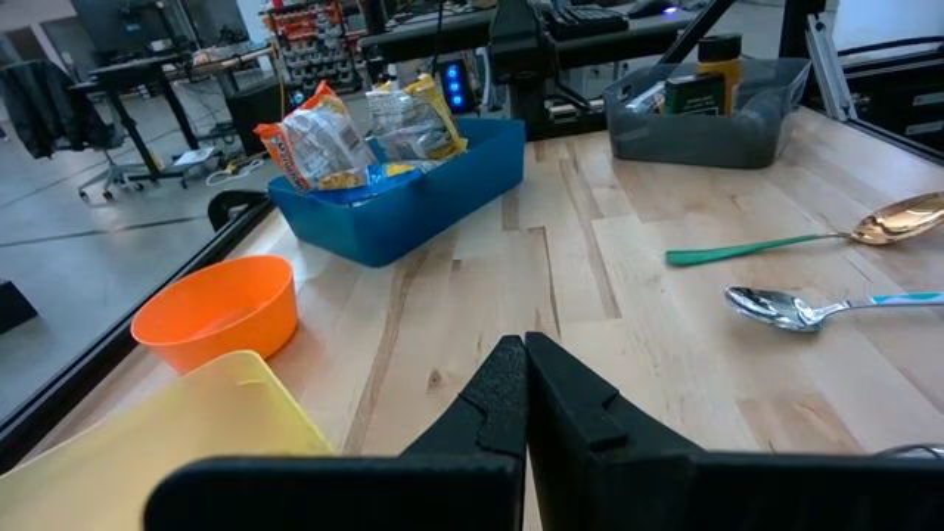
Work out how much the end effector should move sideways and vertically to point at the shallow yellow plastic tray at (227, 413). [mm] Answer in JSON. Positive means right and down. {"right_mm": -147, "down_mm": 108}
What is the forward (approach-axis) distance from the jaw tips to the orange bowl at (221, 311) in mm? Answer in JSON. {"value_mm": 277}
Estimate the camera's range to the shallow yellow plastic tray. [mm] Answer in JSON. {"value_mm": 261}
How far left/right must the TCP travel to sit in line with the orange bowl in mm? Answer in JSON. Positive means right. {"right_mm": -231}
